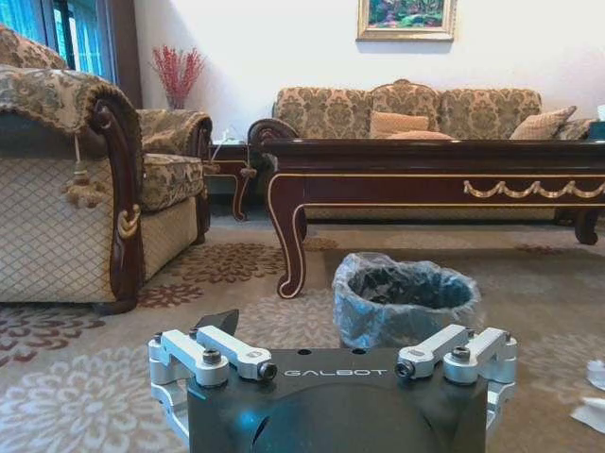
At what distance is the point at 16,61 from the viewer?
1.440 metres

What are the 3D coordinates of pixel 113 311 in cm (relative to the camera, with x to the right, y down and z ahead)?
(-56.6, 24.0, 110.2)

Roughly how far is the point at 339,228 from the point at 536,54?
236.3cm

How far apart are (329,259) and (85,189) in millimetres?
1052

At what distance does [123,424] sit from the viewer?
664 mm

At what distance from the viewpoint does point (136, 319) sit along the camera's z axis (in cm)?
108.2

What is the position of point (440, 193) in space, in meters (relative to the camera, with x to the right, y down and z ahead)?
(0.428, -0.118, 1.164)

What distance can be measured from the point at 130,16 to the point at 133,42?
0.628 feet

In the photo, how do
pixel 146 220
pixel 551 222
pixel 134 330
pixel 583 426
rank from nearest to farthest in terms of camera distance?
pixel 583 426, pixel 134 330, pixel 146 220, pixel 551 222

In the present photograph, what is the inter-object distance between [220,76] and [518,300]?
281.0cm

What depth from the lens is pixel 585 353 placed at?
901mm

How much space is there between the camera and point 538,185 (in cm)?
115.8

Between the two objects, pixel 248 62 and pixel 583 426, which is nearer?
pixel 583 426

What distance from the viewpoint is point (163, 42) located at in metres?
3.063

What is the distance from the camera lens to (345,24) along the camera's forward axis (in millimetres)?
3026

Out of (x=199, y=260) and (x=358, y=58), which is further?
(x=358, y=58)

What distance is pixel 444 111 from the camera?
2.891 m

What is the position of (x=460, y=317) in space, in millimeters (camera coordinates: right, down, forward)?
(220, 121, 522)

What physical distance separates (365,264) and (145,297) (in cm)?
85.2

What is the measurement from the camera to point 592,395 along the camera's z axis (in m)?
0.746

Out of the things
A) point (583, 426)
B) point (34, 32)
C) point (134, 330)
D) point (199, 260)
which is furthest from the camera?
point (34, 32)

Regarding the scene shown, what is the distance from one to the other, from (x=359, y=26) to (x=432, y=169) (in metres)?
2.397

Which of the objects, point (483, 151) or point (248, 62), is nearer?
point (483, 151)
